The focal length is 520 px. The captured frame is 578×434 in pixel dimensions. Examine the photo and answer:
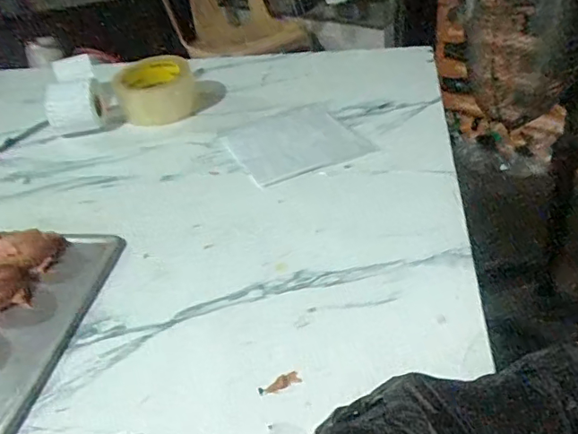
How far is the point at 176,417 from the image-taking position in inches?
12.38

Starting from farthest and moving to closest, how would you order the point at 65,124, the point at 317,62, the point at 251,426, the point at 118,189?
the point at 317,62 > the point at 65,124 > the point at 118,189 > the point at 251,426

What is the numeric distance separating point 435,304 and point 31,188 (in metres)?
0.437

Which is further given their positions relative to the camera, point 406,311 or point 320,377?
point 406,311

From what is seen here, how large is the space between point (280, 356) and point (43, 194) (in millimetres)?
346

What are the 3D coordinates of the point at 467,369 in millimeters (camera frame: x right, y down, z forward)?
(109, 93, 319)

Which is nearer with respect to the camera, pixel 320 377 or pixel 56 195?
pixel 320 377

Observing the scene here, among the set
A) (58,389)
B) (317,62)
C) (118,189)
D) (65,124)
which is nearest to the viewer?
(58,389)

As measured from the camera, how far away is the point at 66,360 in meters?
0.360

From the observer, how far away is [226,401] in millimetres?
321

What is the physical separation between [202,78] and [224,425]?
53.8 centimetres

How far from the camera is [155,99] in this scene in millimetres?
650

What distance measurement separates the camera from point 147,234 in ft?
1.531

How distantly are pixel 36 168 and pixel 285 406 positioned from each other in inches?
17.29

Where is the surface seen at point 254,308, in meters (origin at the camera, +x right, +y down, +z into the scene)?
(-0.025, 0.067, 0.382)

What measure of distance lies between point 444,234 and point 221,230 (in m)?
0.190

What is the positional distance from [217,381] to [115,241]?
185 mm

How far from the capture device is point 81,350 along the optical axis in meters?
0.366

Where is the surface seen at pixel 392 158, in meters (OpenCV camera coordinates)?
(0.106, -0.060, 0.534)

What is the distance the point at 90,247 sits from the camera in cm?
45.8

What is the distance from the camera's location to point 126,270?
0.431 meters

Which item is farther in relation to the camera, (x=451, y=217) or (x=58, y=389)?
(x=451, y=217)

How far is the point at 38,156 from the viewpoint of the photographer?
2.037 feet
